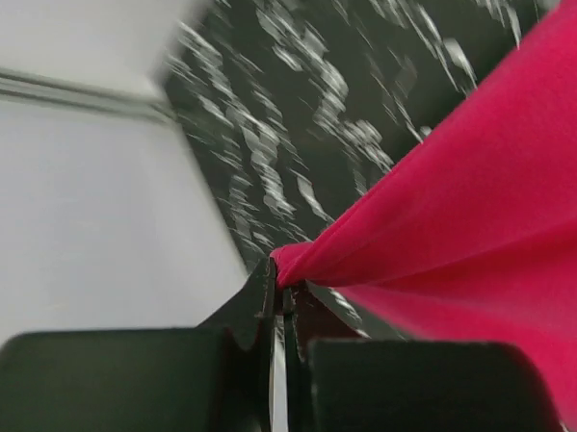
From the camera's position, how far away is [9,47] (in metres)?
0.47

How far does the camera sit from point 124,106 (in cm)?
61.1

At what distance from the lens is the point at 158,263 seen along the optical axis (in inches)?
19.65

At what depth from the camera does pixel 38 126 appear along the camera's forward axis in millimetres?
499

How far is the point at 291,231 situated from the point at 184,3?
0.36 metres

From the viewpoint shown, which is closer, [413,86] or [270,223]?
[413,86]

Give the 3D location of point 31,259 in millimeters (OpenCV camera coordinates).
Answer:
(-279, 47, 400)

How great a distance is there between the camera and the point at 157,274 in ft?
1.60

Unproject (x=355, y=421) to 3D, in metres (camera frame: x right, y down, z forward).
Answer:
(0.005, 0.016, 0.029)

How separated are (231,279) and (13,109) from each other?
1.203 ft

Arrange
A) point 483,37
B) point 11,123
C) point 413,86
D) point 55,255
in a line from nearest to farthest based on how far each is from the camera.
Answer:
point 483,37 < point 413,86 < point 55,255 < point 11,123

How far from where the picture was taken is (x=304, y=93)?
0.44m

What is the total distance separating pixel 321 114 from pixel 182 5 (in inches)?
11.16

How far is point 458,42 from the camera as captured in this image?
33.3cm

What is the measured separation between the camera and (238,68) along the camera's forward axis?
1.690 ft

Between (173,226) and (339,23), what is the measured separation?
0.35 meters

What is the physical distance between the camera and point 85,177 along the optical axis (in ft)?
1.64

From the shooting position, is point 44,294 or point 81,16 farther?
point 81,16

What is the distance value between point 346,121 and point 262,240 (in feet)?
0.61

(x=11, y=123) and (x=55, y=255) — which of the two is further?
(x=11, y=123)

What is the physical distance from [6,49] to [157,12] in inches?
7.73

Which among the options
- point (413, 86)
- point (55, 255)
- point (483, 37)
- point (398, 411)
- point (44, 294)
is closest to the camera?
point (398, 411)

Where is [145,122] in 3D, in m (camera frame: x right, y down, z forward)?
(-0.244, -0.160, 0.641)
